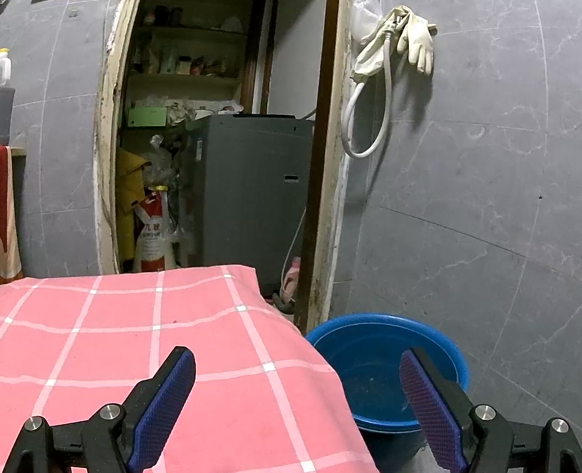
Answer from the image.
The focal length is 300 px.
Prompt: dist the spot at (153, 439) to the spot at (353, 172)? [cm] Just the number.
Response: 99.4

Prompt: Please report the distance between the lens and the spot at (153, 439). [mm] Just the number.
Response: 64

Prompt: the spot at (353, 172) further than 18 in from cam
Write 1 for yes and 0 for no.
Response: 1

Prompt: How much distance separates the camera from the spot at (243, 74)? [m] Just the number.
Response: 1.881

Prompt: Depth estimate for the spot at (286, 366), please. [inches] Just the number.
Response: 10.0

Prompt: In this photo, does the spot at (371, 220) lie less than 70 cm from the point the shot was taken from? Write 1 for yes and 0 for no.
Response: 0

